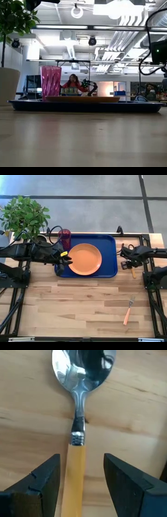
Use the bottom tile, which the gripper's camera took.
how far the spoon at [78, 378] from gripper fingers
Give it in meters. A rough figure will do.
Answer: I'd put it at 0.06 m.
